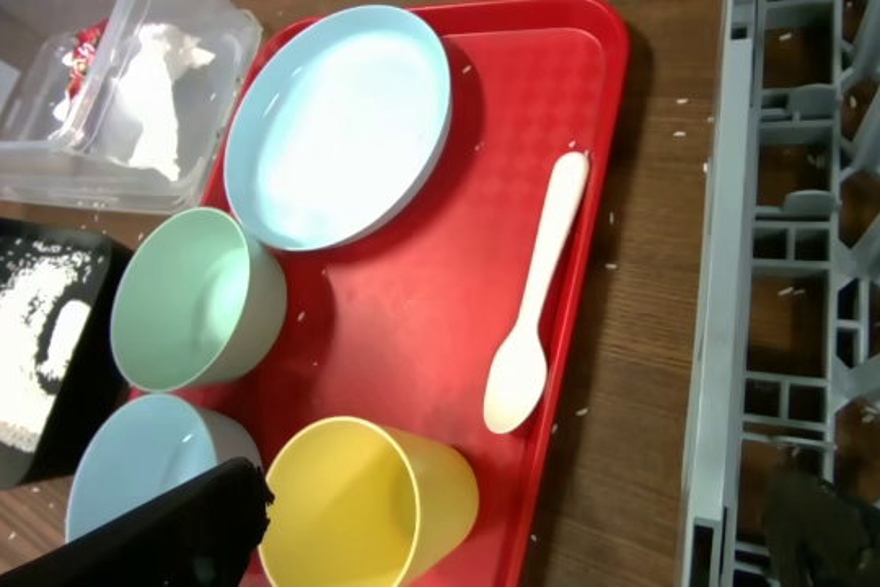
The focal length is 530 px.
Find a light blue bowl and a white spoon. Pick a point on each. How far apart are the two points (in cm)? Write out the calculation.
Light blue bowl: at (163, 441), depth ~ 33.1 cm
White spoon: at (519, 374), depth ~ 27.1 cm
Difference in the image plane ~ 23.0 cm
Depth difference = 33.1 - 27.1 = 6.0 cm
Straight-line distance = sqrt(difference in the image plane**2 + depth difference**2) = sqrt(23.0**2 + 6.0**2) = 23.8 cm
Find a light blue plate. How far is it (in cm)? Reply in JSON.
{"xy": [344, 113], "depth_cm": 37.8}
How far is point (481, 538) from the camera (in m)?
0.266
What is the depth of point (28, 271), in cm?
47.2
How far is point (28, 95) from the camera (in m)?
0.535
